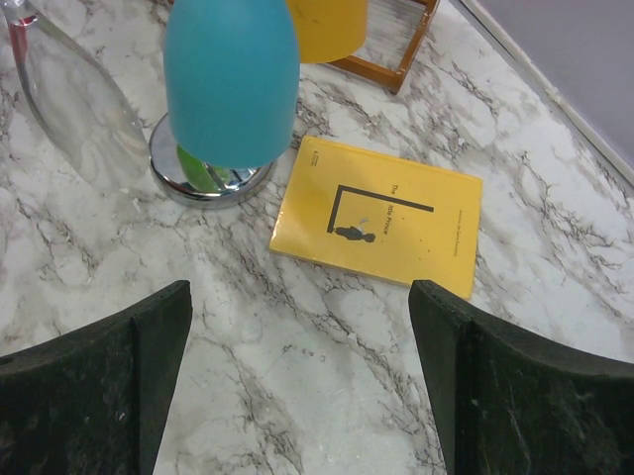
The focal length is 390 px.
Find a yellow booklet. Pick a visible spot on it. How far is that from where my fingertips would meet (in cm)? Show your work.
Where the fingertips would meet: at (300, 287), depth ≈ 14.9 cm
Yellow booklet: at (364, 212), depth ≈ 42.7 cm
Forward = object depth - fingertip depth = 42.7 - 14.9 = 27.8 cm
Right of the fingertips ≈ 5.6 cm
Down from the fingertips ≈ -4.8 cm
Total distance = sqrt(forward^2 + right^2 + down^2) = sqrt(27.8^2 + 5.6^2 + (-4.8)^2) = 28.8 cm
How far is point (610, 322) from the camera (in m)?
0.414
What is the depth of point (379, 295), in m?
0.409
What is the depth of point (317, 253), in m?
0.409
